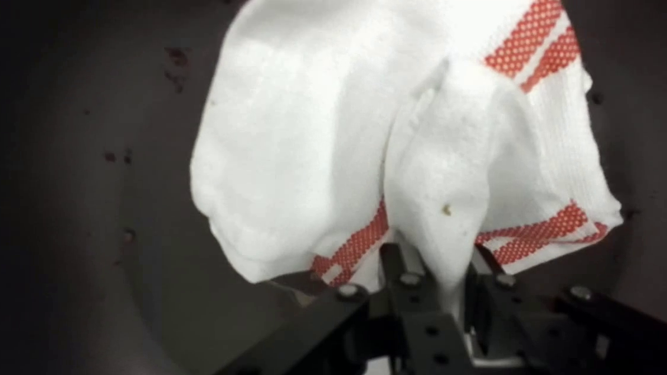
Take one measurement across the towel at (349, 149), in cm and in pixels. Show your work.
True size: about 14.3 cm
Endpoints: (194, 149), (597, 149)
Size in pixels = 597 - 194 = 403 px
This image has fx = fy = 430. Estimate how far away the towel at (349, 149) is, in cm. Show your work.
Distance = focal length * true size / size in pixels = 430 * 14.3 / 403 = 15.3 cm
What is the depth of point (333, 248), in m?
0.170
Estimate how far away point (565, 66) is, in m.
0.143
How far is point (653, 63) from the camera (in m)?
0.152
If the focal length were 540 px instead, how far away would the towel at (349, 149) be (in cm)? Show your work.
Distance = focal length * true size / size in pixels = 540 * 14.3 / 403 = 19.2 cm
